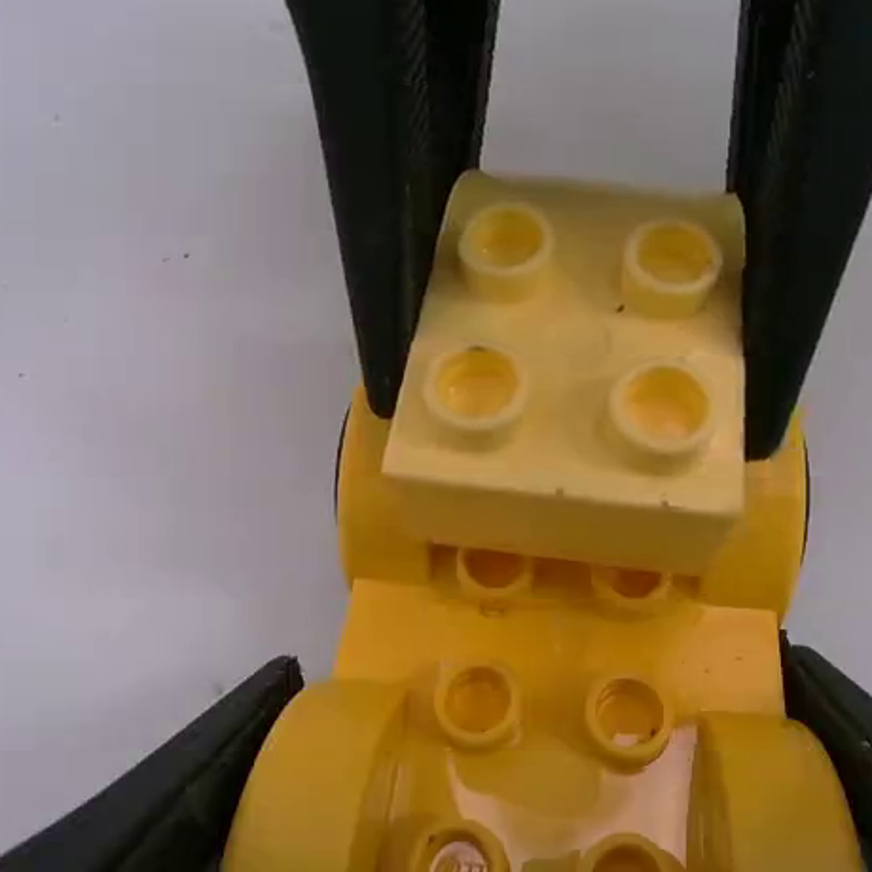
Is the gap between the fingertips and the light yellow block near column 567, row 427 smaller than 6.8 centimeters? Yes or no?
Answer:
yes
